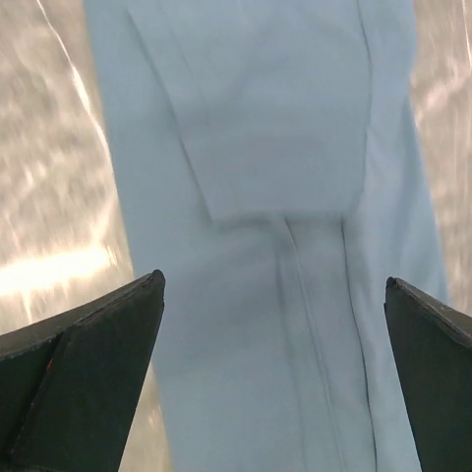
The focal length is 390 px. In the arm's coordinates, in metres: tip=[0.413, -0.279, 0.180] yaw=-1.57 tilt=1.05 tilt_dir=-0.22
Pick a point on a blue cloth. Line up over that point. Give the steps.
Blue cloth: at (268, 166)
Going straight down, the gripper lands at: (208, 285)
Gap right in the picture ≈ 0.045 m
Gap up in the picture ≈ 0.100 m
Picture right, in the arm's axes = (cos(yaw), sin(yaw)) = (cos(-1.57), sin(-1.57)) = (0.001, -1.000)
Picture up, in the arm's axes = (-sin(yaw), cos(yaw)) = (1.000, 0.001)
Move = gap right * picture right + gap up * picture up = 0.045 * (0.001, -1.000) + 0.100 * (1.000, 0.001) = (0.100, -0.045) m
Target = tip + move = (0.413, -0.279) + (0.100, -0.045) = (0.513, -0.324) m
Length of the move = sqrt(0.100^2 + (-0.045)^2) = 0.110 m
Lined up before the move (within 0.02 m)? 0.110 >= 0.02, so no
